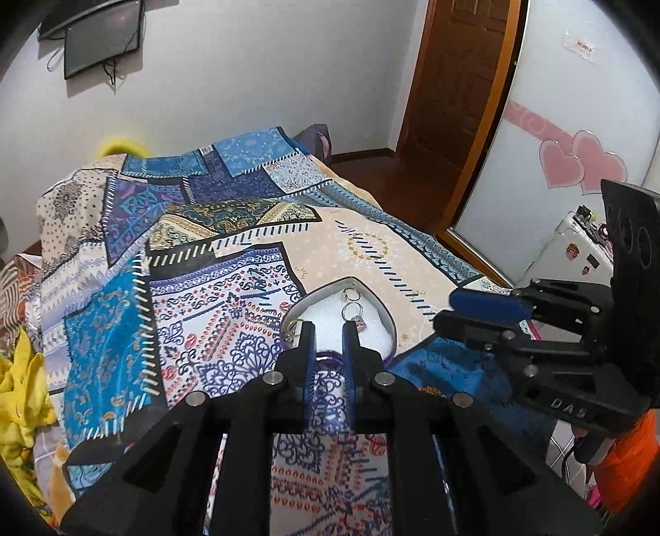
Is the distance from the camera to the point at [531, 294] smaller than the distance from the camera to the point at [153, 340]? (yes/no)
Yes.
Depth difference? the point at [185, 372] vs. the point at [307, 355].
~8.8 centimeters.
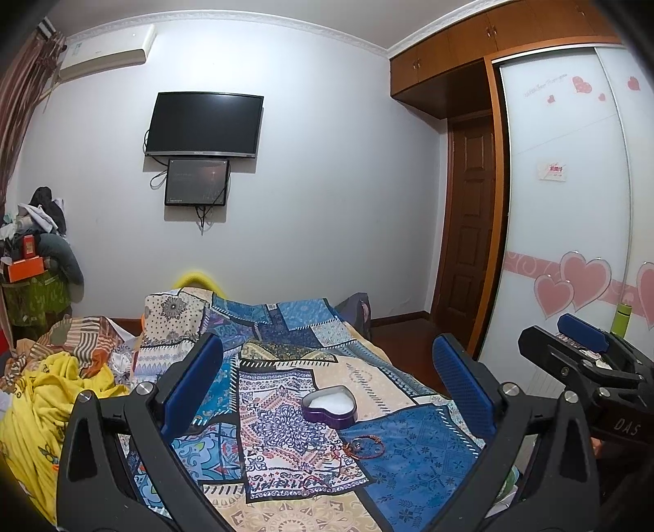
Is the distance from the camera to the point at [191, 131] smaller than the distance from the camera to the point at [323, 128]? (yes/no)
Yes.
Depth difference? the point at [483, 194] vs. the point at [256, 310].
~69.2 centimeters.
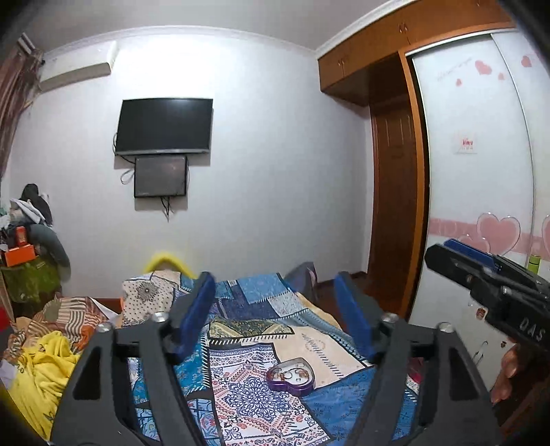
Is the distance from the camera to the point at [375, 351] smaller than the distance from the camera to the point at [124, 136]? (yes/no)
Yes.
